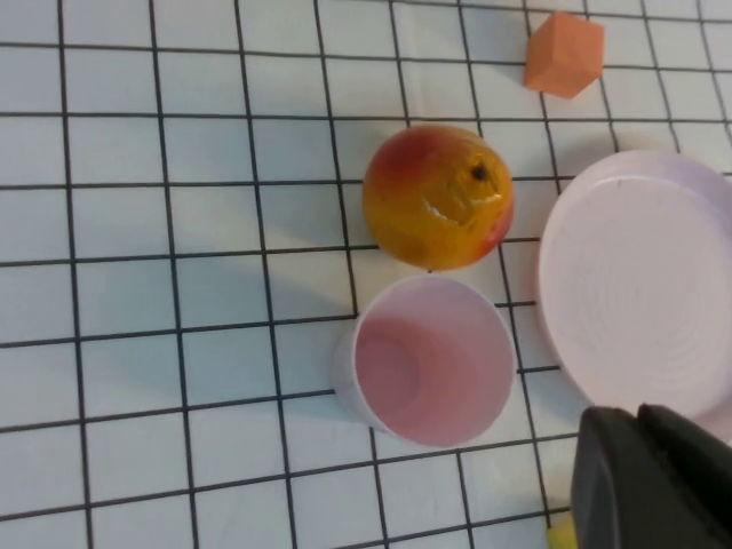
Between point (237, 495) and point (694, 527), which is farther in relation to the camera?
point (237, 495)

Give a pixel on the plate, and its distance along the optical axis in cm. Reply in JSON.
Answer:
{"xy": [641, 286], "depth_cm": 44.7}

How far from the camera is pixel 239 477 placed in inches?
14.26

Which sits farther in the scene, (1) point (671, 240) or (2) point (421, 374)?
(1) point (671, 240)

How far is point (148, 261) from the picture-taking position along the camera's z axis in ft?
1.23

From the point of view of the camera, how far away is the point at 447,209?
0.34m

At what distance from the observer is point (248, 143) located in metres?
0.41

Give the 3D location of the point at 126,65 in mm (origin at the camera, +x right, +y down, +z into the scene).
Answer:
(-137, -123, 398)

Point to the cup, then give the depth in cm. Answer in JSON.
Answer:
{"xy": [431, 359], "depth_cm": 39.1}

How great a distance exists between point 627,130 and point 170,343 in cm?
33.1

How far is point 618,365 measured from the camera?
429mm

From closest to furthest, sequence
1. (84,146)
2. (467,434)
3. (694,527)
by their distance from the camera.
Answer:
(694,527) → (467,434) → (84,146)

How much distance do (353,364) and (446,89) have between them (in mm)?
218

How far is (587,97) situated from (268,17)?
0.22m

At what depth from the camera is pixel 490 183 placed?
13.57 inches

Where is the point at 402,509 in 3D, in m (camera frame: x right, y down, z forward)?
(0.018, 0.124, 0.379)

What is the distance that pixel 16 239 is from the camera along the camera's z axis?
1.178ft

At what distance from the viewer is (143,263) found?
0.37 metres

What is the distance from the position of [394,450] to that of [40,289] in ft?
0.67
